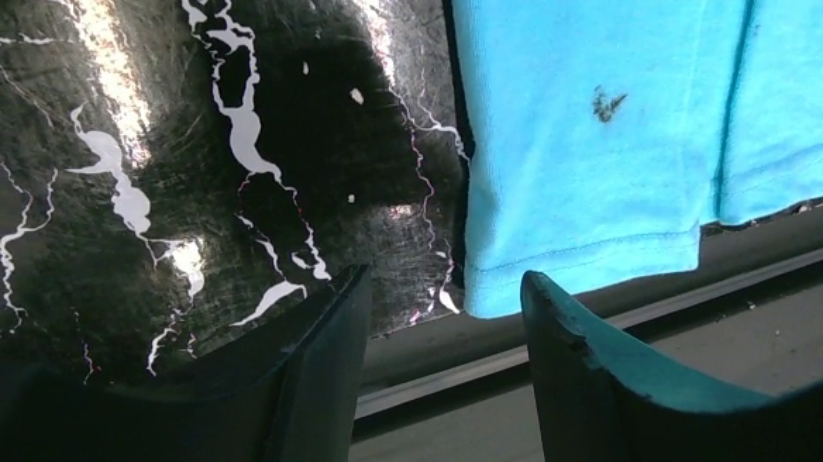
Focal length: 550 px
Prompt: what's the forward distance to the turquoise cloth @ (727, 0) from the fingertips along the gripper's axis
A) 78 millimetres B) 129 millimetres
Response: A

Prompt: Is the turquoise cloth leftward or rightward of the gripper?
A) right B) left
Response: A

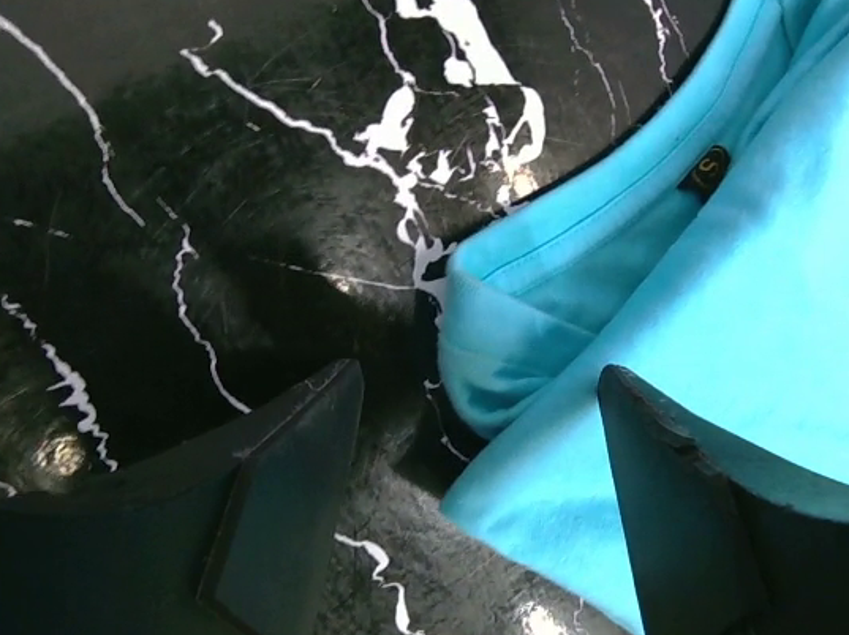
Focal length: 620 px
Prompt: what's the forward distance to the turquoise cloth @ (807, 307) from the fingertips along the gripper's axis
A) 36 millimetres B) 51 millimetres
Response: A

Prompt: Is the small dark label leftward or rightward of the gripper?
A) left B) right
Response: B

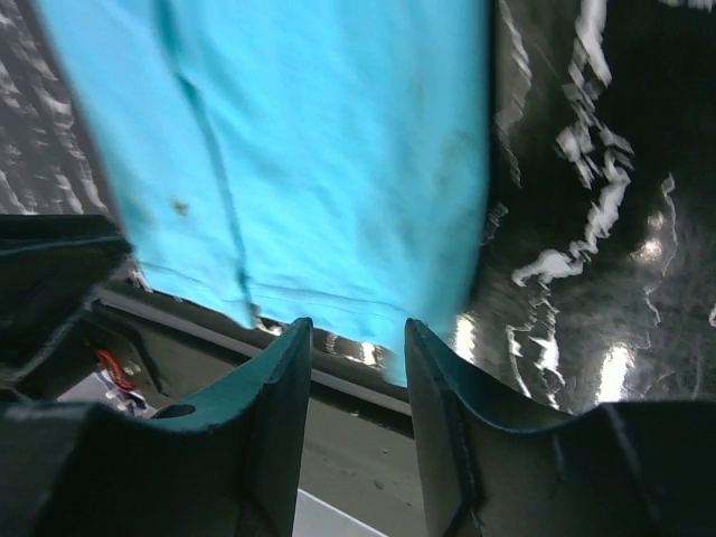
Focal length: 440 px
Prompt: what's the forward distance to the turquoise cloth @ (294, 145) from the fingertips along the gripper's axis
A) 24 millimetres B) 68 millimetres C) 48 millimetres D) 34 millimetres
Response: B

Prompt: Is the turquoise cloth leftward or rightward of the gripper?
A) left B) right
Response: A

